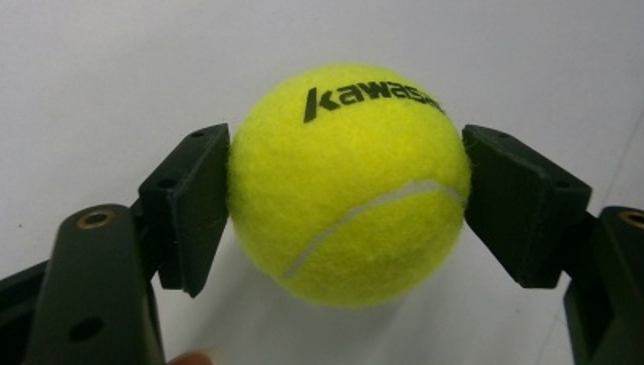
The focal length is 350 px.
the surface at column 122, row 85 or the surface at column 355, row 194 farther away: surface at column 122, row 85
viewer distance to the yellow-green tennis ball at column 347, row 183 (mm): 64
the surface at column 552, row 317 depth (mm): 147
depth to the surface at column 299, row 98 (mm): 72
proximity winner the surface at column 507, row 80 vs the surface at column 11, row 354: surface at column 11, row 354
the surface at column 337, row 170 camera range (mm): 64
